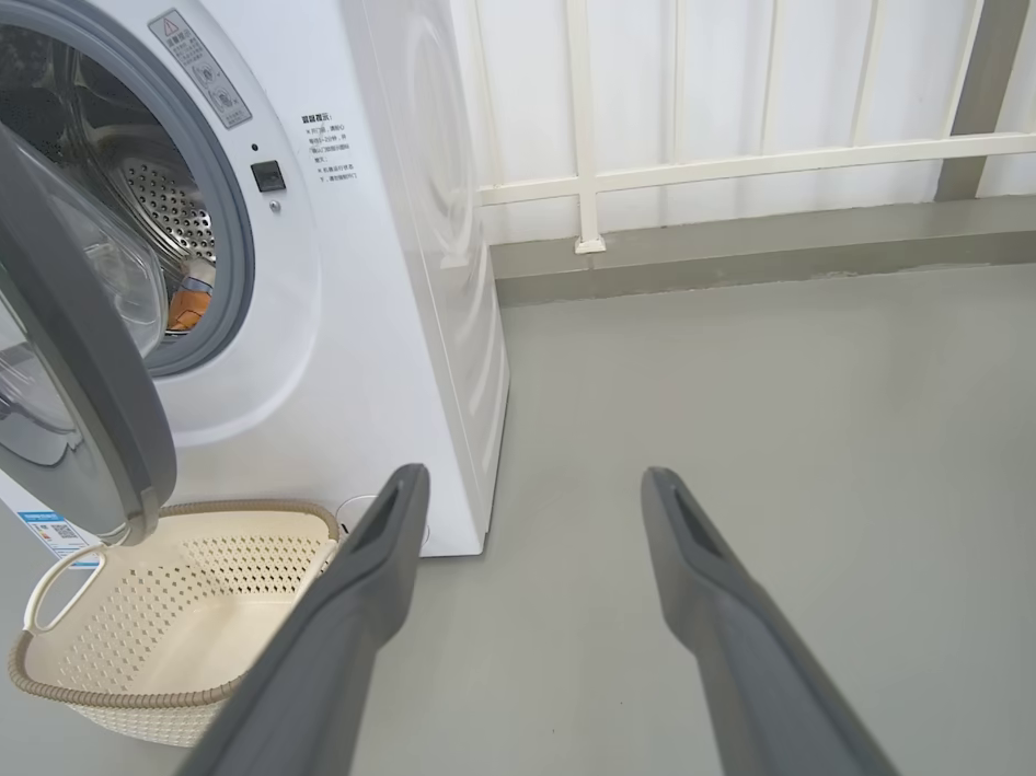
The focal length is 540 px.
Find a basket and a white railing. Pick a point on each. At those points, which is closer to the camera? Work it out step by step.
Basket: at (141, 655), depth ≈ 57.4 cm
White railing: at (916, 149), depth ≈ 105.4 cm
Depths: 57.4 < 105.4
Answer: basket
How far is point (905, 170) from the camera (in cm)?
114.3
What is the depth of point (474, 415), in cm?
61.5
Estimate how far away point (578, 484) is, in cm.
71.0
